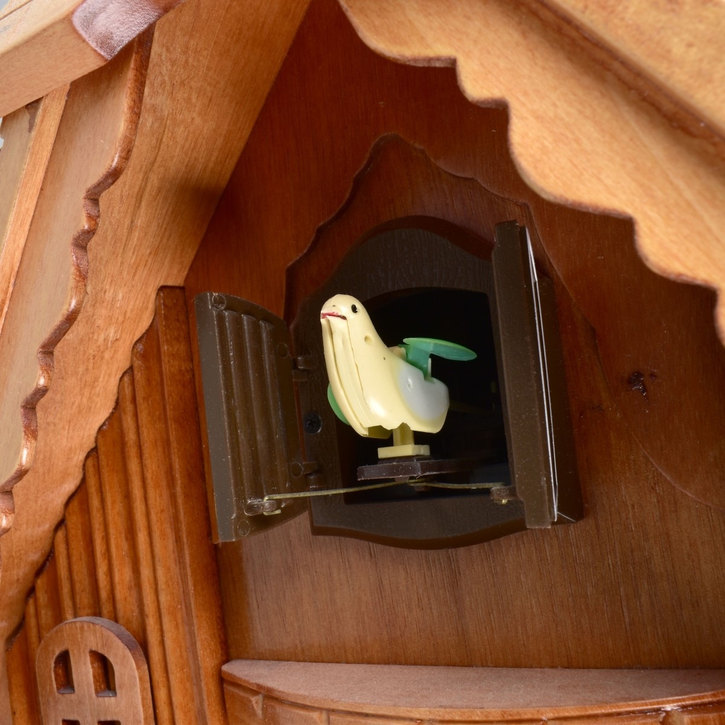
width of the thin metal wire at x=382, y=485, in centimeters? 0.1 cm.
Estimate the camera's range to the cuckoo bird figurine at x=383, y=378. Report lengths in centimeters. 29.8 cm.
Camera-to-thin metal wire at x=382, y=485 range, in centimeters? 30.9 cm.
What is the longest dimension of the thin metal wire at x=382, y=485, in centimeters? 5.5 cm.
In the real world, how long is the cuckoo bird figurine at x=383, y=378, in centimeters? 4.1 cm.
